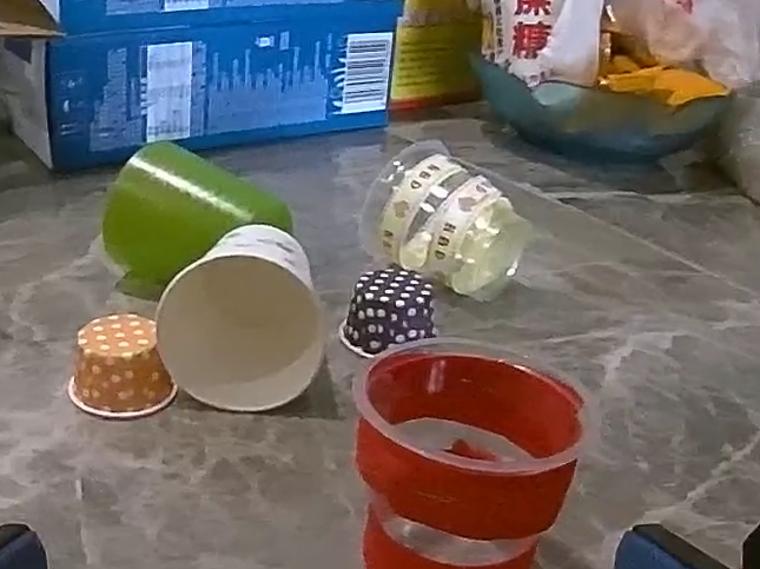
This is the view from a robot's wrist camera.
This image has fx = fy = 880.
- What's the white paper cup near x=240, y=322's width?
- 0.069 m
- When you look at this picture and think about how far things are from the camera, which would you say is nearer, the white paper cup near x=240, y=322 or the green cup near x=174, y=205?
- The white paper cup
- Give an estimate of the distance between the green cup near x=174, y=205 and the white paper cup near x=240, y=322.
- 0.103 m
